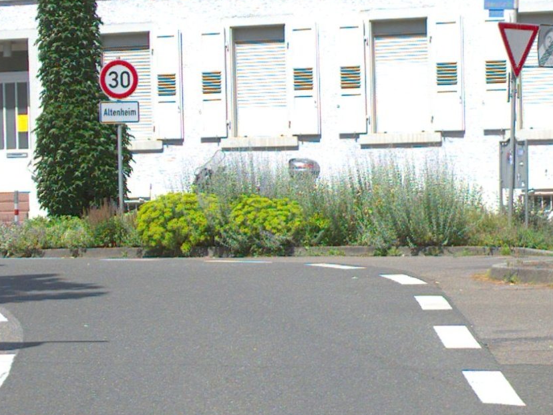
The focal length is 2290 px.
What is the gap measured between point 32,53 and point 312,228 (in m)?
11.9

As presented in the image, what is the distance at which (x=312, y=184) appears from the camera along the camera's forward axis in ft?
106

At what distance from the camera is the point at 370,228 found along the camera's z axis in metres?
31.3

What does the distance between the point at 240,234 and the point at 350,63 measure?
7.66m

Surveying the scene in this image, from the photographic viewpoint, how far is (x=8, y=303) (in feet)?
68.5

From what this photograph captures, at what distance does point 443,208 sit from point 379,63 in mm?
8521

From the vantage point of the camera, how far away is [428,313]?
18517 millimetres

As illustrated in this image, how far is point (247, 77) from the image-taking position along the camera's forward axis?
39.3 metres

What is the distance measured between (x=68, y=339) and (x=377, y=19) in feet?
71.5

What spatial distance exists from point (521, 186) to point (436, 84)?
229cm

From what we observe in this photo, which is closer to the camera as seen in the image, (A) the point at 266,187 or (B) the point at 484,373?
(B) the point at 484,373

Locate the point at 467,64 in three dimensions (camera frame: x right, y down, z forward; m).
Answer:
(3.15, -2.35, 37.75)

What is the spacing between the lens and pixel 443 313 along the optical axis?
60.7 feet

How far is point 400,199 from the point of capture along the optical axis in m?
31.0

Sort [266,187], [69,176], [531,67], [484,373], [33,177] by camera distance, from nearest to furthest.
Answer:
[484,373] → [531,67] → [266,187] → [69,176] → [33,177]

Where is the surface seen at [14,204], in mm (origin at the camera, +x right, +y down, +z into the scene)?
(-4739, -45, 41456)

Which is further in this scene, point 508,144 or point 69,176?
point 508,144

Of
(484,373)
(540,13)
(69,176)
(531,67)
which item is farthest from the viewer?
(540,13)

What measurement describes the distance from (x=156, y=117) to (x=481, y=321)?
657 inches

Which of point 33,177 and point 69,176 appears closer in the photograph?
point 69,176

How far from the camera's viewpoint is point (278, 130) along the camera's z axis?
39.2m

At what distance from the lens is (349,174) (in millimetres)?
38654

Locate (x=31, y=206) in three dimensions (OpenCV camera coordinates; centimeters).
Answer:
(-441, -2, 4122)
